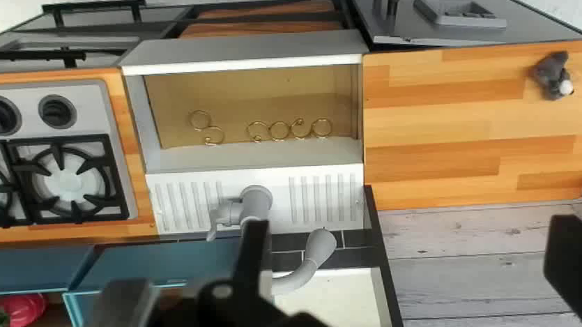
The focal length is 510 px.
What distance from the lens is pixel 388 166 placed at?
2.630 feet

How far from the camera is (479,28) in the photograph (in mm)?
806

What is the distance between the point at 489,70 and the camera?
0.725 metres

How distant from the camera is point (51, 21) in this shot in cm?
114.6

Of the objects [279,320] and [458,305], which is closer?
[279,320]

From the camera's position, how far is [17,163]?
79.8 cm

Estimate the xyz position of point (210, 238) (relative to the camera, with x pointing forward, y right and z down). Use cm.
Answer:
(81.8, -12.6, 12.0)

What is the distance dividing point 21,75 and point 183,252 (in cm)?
34.1

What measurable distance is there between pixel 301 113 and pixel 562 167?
1.410ft

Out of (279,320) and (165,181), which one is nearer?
(279,320)

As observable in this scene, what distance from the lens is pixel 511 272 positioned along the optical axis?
2.349 ft

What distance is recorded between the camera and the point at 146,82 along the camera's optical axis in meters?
0.809

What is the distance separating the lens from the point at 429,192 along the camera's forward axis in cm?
82.1

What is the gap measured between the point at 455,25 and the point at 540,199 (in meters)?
0.319

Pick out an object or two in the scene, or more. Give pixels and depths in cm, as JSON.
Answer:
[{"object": "wooden countertop", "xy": [438, 111], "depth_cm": 75.7}]

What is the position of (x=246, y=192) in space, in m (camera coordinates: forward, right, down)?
(0.797, -0.068, 0.046)

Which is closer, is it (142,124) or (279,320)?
(279,320)

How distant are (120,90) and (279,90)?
23.0cm
